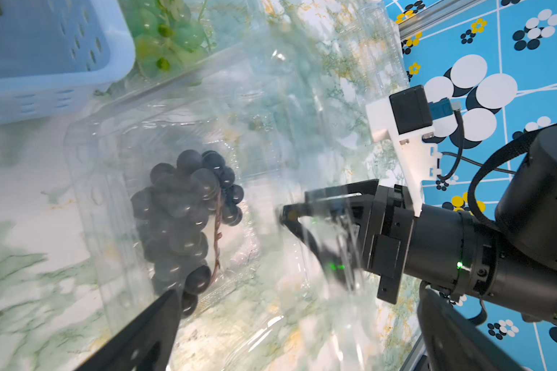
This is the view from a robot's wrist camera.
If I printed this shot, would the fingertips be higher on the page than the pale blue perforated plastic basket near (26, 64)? No
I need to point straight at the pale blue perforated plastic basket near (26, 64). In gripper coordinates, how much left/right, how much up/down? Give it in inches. Left: 6.8 in; up: 2.8 in
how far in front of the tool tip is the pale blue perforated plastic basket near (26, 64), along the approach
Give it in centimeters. About 10.4 cm
